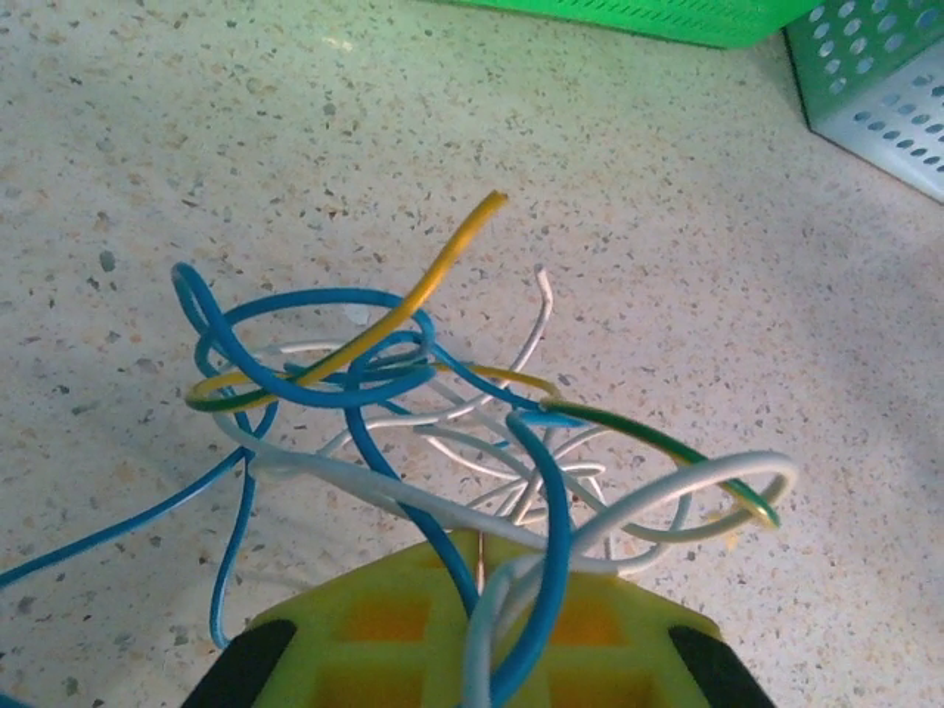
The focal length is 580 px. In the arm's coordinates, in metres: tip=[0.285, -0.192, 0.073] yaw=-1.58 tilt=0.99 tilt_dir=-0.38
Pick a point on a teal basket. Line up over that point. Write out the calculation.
Teal basket: pixel (866, 55)
Going straight down, the gripper lands at: (479, 564)
Offset right in the picture ≈ 0.246 m
Offset up in the picture ≈ 0.274 m
Picture right, in the arm's axes = (cos(yaw), sin(yaw)) = (cos(-1.58), sin(-1.58)) = (-0.009, -1.000)
Picture up, in the arm's axes = (-sin(yaw), cos(yaw)) = (1.000, -0.009)
Move = offset right × picture right + offset up × picture up = 0.246 × (-0.009, -1.000) + 0.274 × (1.000, -0.009) = (0.272, -0.248) m
New position = tip + move = (0.285, -0.192) + (0.272, -0.248) = (0.557, -0.440) m
Distance to move = √(0.272² + (-0.248)²) = 0.368 m
Lined up already (within 0.02 m)? 0.368 ≥ 0.02, so no
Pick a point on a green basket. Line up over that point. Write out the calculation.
Green basket: pixel (716, 22)
Going straight down, the gripper lands at: (479, 564)
Offset right in the picture ≈ 0.148 m
Offset up in the picture ≈ 0.260 m
Picture right, in the arm's axes = (cos(yaw), sin(yaw)) = (cos(-1.58), sin(-1.58)) = (-0.009, -1.000)
Picture up, in the arm's axes = (-sin(yaw), cos(yaw)) = (1.000, -0.009)
Move = offset right × picture right + offset up × picture up = 0.148 × (-0.009, -1.000) + 0.260 × (1.000, -0.009) = (0.259, -0.150) m
New position = tip + move = (0.285, -0.192) + (0.259, -0.150) = (0.544, -0.342) m
Distance to move = √(0.259² + (-0.150)²) = 0.299 m
Lined up already (within 0.02 m)? 0.299 ≥ 0.02, so no
